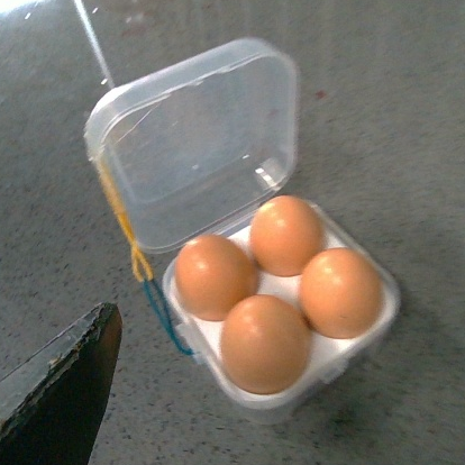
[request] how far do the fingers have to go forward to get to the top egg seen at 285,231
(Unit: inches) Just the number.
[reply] 4.8
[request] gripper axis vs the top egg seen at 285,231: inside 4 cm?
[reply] No.
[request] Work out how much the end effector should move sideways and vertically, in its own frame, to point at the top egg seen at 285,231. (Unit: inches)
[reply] 0.2 to the right and 2.2 down
